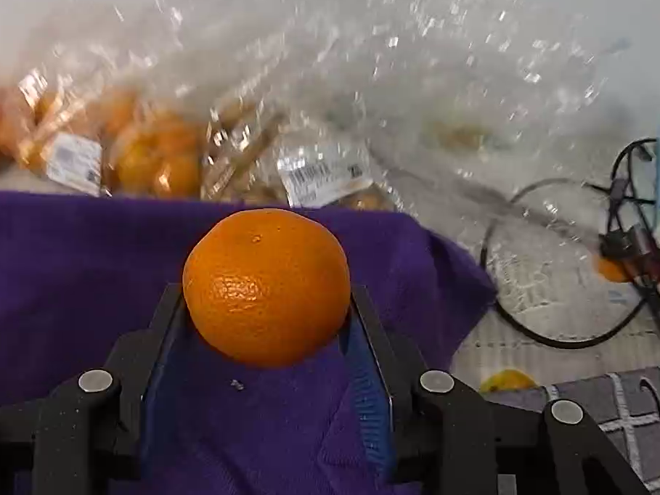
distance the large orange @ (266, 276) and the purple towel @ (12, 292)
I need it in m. 0.221
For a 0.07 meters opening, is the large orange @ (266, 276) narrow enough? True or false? True
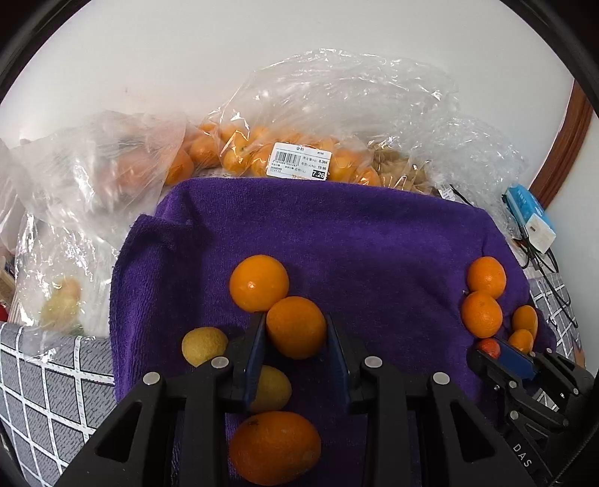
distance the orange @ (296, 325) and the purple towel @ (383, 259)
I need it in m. 0.105
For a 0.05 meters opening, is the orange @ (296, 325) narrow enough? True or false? True
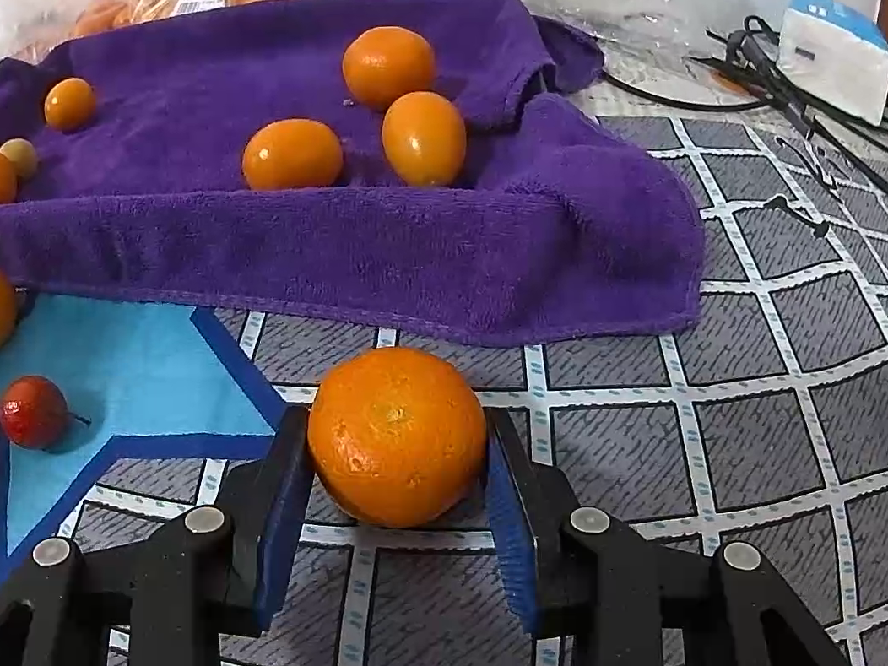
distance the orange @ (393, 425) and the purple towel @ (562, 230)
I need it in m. 0.070
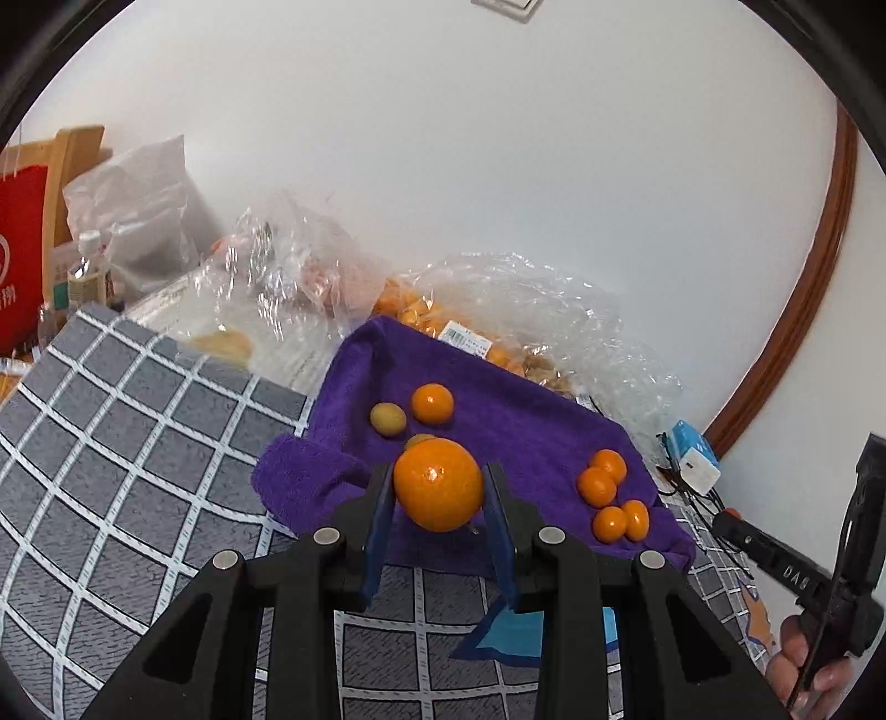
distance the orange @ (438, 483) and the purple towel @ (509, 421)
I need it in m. 0.246
